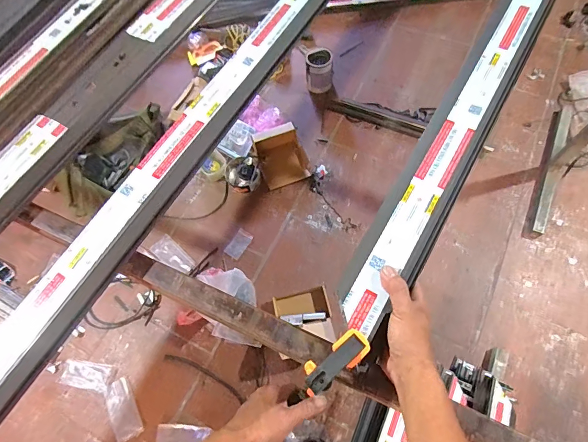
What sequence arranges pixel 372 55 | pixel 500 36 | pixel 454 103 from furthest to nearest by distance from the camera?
pixel 372 55
pixel 500 36
pixel 454 103

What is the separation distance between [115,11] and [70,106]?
0.235 m

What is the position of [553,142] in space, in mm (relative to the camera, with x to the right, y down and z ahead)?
(1060, -321, 1493)

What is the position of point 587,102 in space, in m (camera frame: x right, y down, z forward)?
(1.258, -0.508, 1.570)

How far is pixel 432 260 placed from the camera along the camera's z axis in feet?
4.527

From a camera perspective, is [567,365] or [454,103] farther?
[567,365]

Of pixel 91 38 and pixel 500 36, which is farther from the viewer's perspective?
pixel 91 38

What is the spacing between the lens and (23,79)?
24.69 inches

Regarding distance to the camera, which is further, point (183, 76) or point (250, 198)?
point (183, 76)

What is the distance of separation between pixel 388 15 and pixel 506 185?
44.24 inches

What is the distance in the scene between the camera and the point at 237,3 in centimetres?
201.9

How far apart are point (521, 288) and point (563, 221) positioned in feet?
1.129

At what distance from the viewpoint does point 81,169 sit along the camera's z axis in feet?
4.928

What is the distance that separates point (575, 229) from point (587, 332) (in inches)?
15.46

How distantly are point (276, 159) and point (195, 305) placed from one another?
113.9cm

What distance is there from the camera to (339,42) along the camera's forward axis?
1913 millimetres

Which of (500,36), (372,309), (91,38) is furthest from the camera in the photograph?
(91,38)

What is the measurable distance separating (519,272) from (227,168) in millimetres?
1201

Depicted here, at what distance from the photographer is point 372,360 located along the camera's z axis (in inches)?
18.67

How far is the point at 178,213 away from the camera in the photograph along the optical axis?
1.544m

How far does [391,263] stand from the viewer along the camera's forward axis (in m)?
0.484

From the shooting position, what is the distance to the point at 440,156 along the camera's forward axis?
545mm

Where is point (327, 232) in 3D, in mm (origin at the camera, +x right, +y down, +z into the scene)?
(132, 47, 1457)
